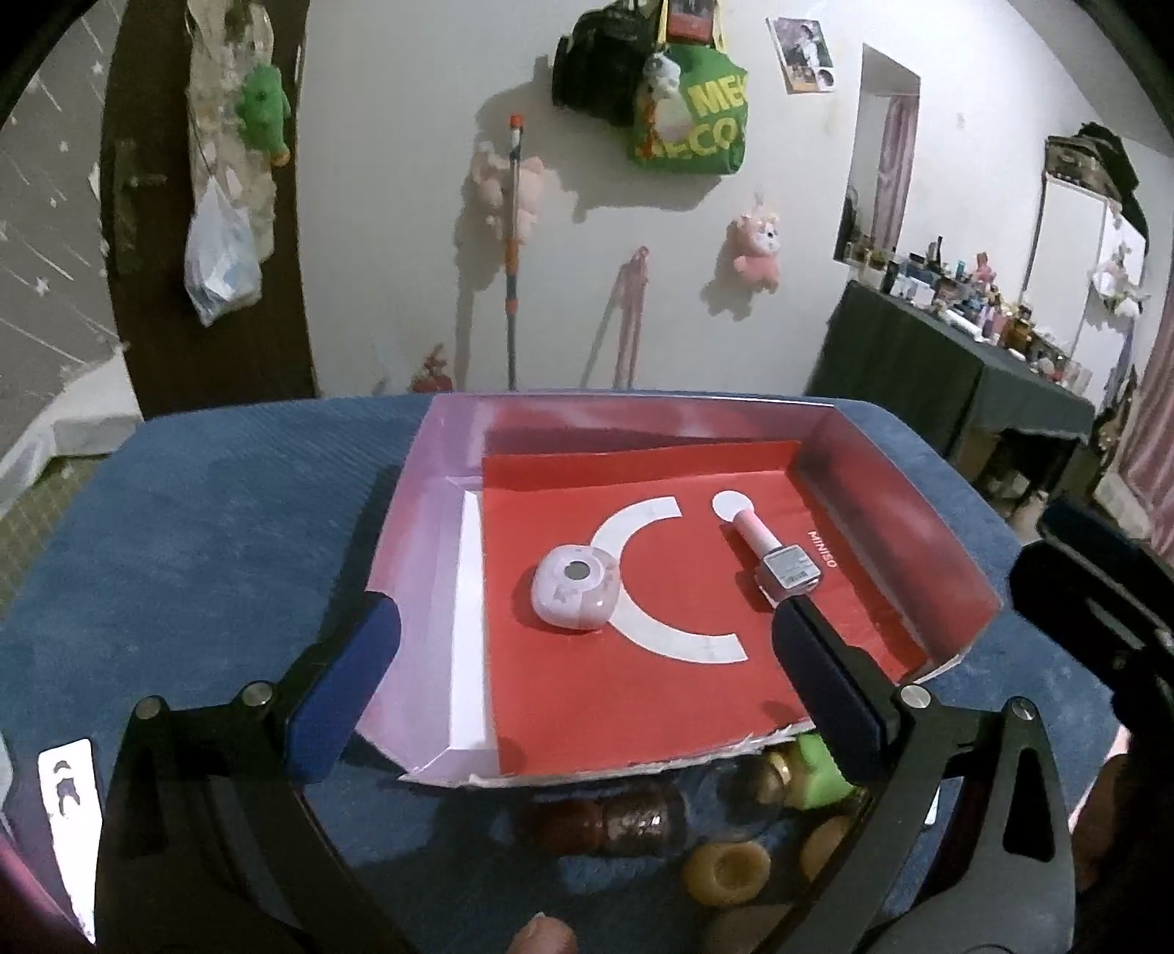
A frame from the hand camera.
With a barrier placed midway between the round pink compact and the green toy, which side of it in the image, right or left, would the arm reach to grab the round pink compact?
left
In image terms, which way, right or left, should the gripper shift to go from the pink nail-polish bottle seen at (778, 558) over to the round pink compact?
left
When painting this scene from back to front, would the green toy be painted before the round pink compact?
no
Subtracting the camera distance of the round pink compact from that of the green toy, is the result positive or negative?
negative
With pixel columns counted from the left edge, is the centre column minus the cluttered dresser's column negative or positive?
negative
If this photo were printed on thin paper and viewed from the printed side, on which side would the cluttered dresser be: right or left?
right
